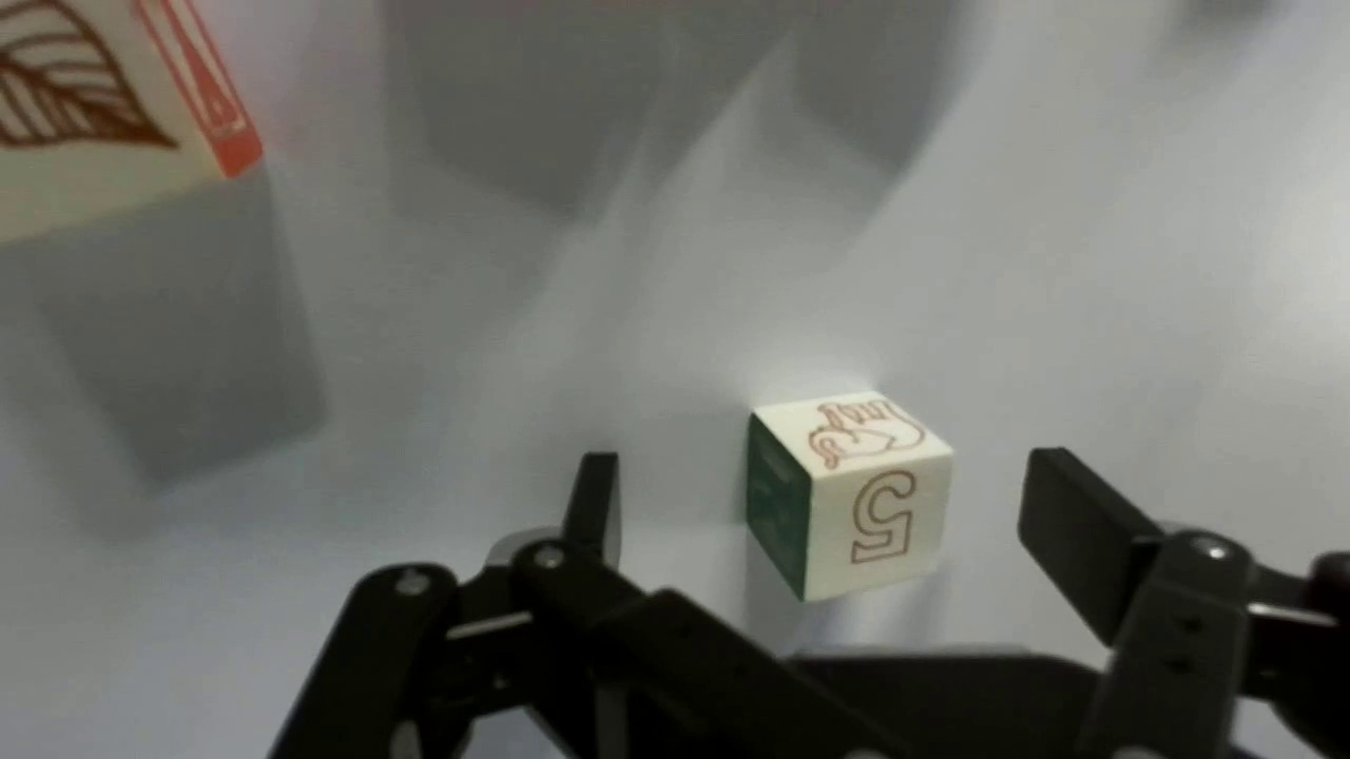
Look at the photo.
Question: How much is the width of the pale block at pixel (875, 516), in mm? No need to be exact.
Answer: Roughly 45 mm.

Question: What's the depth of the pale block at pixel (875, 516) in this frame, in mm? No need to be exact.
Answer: About 147 mm.

